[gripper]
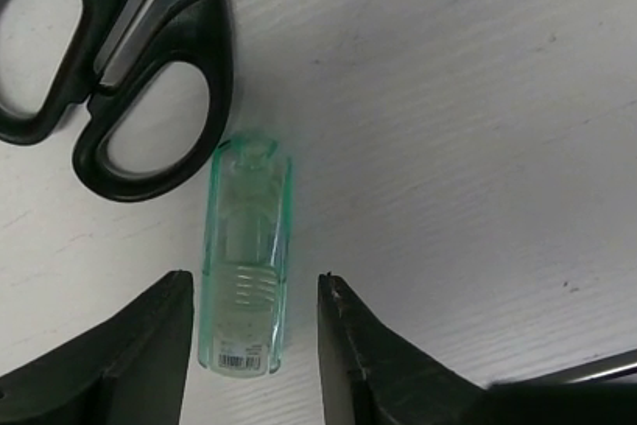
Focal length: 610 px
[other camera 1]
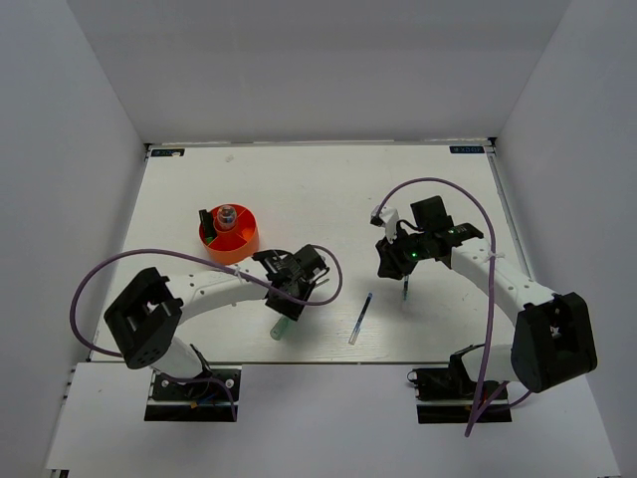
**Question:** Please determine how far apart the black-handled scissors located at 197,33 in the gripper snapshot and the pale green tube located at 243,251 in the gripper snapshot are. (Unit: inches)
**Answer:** Around 2.3 in

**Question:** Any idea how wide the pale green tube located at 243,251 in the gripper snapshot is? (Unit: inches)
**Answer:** Around 0.9 in

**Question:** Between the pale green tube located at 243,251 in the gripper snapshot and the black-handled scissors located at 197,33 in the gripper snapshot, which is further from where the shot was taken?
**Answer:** The pale green tube

